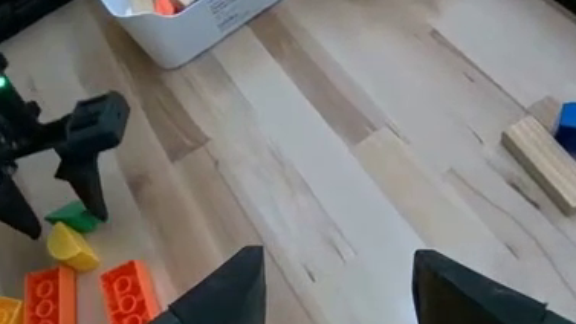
**Question:** Pushing the yellow block near (71, 251) from its right side in the image, would it travel toward the edge or the middle of the photo?
**Answer:** the edge

**Question:** Would a small leftward shift of the gripper, as seen by the wrist camera, take it toward or away from the yellow block near (71, 251)?
**Answer:** toward

